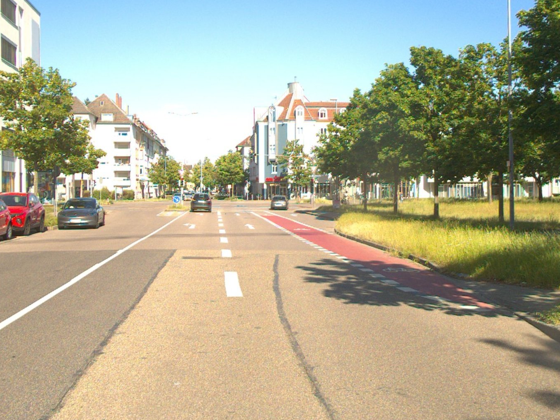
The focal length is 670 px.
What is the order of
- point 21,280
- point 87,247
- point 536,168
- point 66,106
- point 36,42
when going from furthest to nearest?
point 536,168 → point 36,42 → point 66,106 → point 87,247 → point 21,280

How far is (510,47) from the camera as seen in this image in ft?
79.0

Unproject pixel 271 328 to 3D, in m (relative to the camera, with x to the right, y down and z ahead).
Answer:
(-0.10, 1.31, 7.79)

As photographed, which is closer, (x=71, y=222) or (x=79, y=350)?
(x=79, y=350)

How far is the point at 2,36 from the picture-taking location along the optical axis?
180 ft

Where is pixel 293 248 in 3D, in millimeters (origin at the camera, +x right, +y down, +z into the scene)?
(405, 1109, 20132)

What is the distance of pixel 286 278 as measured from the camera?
1267 centimetres

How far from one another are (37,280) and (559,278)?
9236mm

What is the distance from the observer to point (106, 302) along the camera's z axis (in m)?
9.60

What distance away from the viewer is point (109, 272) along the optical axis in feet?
44.1

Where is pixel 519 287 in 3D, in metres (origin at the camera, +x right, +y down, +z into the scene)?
(4.08, 1.26, 11.41)

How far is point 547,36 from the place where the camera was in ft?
62.8

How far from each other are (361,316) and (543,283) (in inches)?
179

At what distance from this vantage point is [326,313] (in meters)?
8.85

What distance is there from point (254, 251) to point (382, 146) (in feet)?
71.6

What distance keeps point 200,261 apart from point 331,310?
6.90 meters

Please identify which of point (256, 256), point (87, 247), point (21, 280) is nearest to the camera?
point (21, 280)

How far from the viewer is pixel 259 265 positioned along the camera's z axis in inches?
590

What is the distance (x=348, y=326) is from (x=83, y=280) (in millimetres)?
6070

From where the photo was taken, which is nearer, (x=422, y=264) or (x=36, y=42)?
(x=422, y=264)

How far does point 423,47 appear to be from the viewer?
3618cm

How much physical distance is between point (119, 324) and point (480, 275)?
7.60 meters

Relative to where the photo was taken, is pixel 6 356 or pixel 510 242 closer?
pixel 6 356
